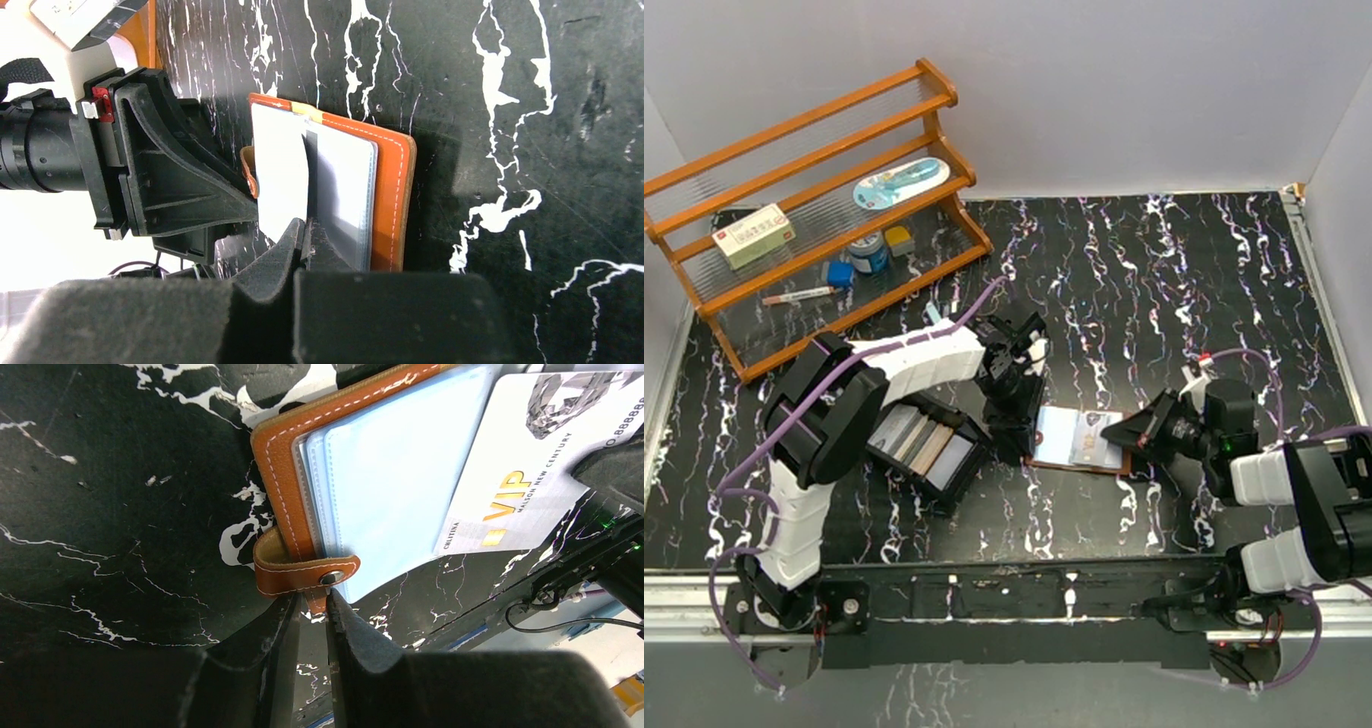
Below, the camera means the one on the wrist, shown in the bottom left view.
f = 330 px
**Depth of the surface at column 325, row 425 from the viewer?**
9 cm

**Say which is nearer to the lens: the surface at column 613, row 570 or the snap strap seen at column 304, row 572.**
the snap strap seen at column 304, row 572

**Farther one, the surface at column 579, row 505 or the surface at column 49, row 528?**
the surface at column 579, row 505

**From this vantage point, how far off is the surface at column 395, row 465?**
10 cm

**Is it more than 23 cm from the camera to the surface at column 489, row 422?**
no

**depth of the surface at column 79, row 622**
11 cm

